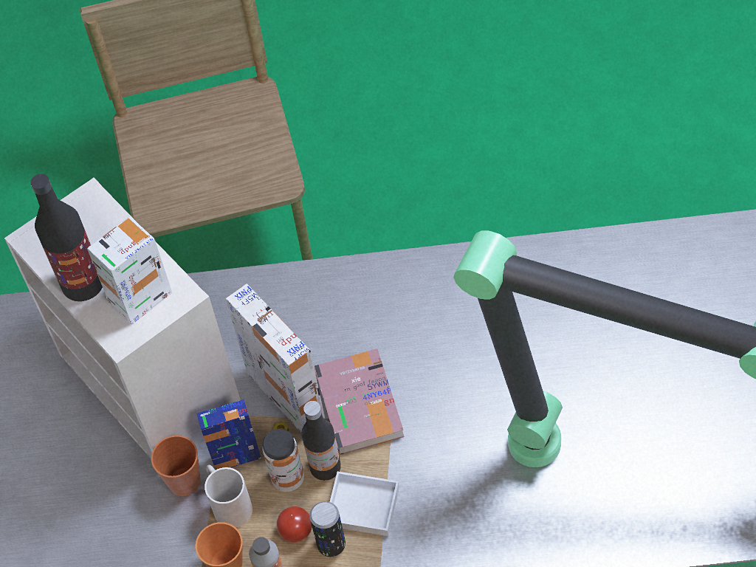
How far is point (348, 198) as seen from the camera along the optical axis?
455.3cm

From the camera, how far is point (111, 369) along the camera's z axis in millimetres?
2874

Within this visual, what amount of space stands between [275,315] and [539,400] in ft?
1.644

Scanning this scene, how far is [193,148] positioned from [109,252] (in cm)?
149.3

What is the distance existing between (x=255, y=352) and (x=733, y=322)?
89.9 cm

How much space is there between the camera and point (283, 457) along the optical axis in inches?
114.56

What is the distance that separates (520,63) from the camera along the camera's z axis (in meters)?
4.779

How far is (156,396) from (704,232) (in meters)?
1.182

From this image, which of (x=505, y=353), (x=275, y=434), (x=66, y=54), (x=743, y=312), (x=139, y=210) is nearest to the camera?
(x=505, y=353)

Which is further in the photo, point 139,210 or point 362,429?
point 139,210

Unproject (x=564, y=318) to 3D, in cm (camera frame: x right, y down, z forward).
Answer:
(37.2, 7.0, 319.1)

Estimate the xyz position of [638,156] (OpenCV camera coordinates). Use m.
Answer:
(0.743, -0.361, 4.556)

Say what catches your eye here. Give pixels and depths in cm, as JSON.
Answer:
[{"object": "tray", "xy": [365, 502], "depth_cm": 300.0}, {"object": "cup", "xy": [177, 464], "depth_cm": 305.6}]

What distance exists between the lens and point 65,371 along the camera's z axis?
3.211 metres

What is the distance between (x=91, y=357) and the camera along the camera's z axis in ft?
10.002

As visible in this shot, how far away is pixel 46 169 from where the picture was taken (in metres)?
4.693

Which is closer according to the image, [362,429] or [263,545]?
[263,545]

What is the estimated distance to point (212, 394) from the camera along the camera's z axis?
300.9 cm
